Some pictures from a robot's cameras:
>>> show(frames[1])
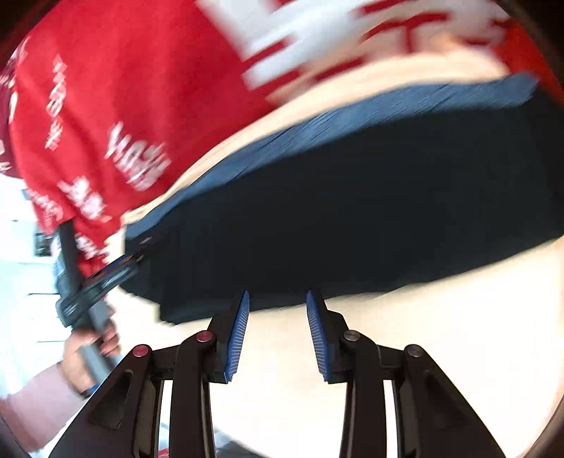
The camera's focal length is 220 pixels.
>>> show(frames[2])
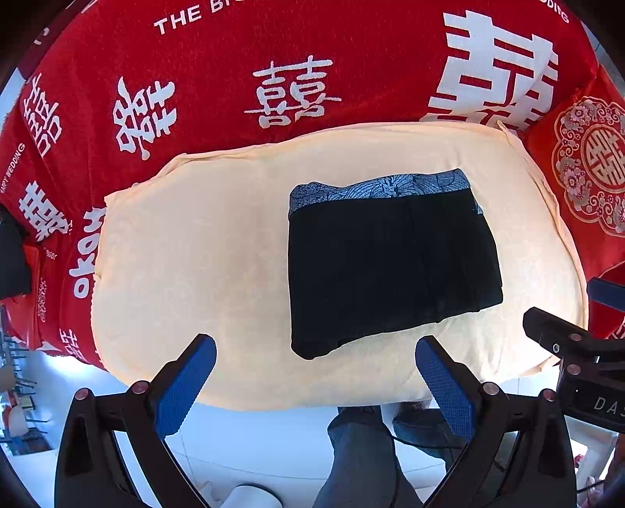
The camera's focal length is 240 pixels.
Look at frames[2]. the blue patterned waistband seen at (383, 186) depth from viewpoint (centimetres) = 28.7
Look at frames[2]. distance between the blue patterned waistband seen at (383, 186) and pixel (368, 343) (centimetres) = 20.8
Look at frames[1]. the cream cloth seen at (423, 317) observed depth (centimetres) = 10.4
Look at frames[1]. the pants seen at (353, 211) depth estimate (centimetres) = 13.9
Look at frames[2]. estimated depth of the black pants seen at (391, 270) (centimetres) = 26.6
